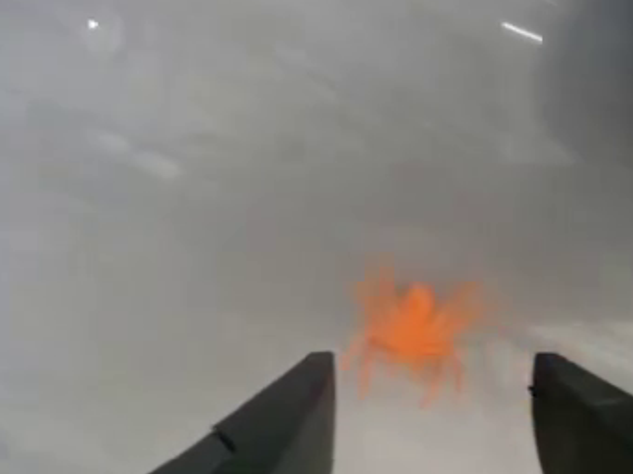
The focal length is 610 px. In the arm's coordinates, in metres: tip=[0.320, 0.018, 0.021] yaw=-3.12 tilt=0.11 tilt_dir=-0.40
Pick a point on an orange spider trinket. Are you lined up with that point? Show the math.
Orange spider trinket: at (411, 328)
Where the gripper would land: (450, 328)
Error right in the picture ≈ -0.009 m
Error up in the picture ≈ -0.001 m
Picture right, in the arm's axes = (cos(yaw), sin(yaw)) = (cos(-3.12), sin(-3.12)) = (-1.000, -0.022)
Picture up, in the arm's axes = (-sin(yaw), cos(yaw)) = (0.022, -1.000)
Move = error right * picture right + error up * picture up = -0.009 * (-1.000, -0.022) + (-0.001) * (0.022, -1.000) = (0.009, 0.001) m
New position = tip + move = (0.320, 0.018) + (0.009, 0.001) = (0.329, 0.019) m
Length of the move = sqrt(0.009^2 + 0.001^2) = 0.009 m
Lined up (within 0.02 m)? 0.009 < 0.02, so yes
